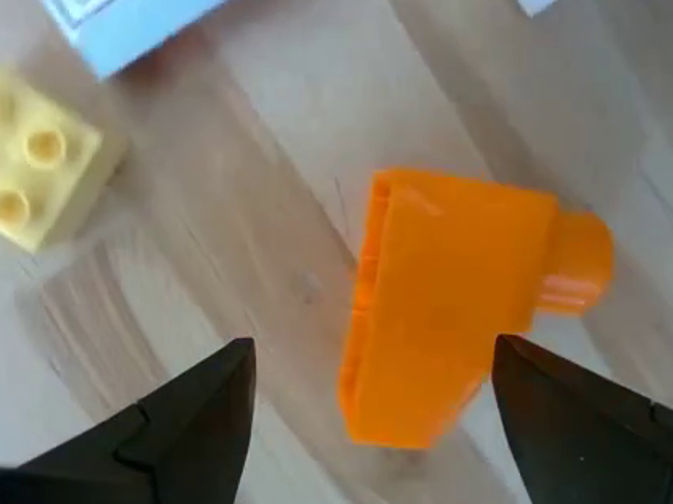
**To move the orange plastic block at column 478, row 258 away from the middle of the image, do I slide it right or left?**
Right

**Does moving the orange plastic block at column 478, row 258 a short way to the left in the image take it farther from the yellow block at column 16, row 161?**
No

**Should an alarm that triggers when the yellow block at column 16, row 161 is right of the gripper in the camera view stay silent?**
Yes

